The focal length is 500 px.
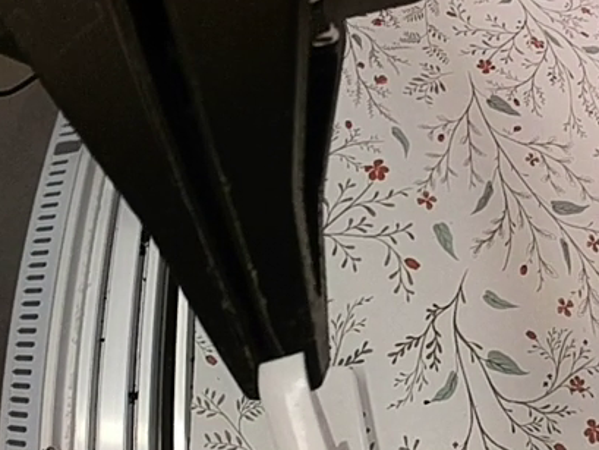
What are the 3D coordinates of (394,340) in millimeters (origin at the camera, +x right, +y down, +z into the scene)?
(64, 78, 326)

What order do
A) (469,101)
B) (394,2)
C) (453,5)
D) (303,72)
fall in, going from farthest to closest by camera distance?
1. (453,5)
2. (469,101)
3. (394,2)
4. (303,72)

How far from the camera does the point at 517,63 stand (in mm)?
435

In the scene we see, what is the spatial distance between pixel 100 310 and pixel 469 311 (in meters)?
0.268

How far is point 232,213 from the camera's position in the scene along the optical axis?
66 millimetres

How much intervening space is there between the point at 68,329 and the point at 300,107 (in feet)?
1.128

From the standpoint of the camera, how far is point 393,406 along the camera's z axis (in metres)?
0.306

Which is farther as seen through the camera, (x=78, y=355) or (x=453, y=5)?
(x=453, y=5)

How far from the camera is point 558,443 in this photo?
0.281 m

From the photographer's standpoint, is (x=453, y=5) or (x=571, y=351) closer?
(x=571, y=351)

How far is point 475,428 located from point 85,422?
10.48 inches

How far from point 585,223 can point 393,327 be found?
0.180m

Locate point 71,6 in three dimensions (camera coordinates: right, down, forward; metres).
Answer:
(-0.030, -0.029, 0.057)

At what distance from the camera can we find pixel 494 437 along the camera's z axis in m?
0.289

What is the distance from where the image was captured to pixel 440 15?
0.471 metres

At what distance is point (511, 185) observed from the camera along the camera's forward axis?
1.227 feet

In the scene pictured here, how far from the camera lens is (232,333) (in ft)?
0.238

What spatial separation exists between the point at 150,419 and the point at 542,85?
0.436 metres

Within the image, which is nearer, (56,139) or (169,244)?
(169,244)

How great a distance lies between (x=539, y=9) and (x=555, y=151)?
201 mm

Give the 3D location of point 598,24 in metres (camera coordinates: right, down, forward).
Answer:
(0.333, -0.227, 0.461)

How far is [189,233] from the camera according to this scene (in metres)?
0.067

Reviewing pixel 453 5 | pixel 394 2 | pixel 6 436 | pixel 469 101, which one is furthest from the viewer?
pixel 453 5
